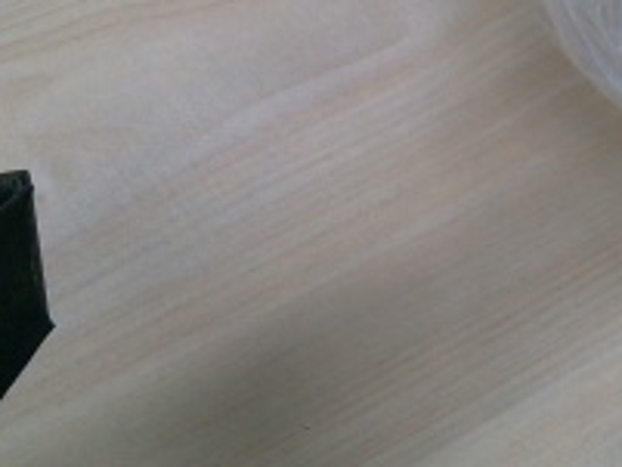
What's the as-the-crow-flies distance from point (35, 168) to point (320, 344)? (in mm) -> 76 mm
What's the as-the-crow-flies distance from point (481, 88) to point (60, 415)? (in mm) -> 122 mm
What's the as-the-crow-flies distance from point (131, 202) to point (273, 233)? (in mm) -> 33 mm
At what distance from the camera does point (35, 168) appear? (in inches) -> 6.0 in
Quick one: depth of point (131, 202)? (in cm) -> 15.3 cm
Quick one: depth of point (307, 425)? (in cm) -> 14.4 cm
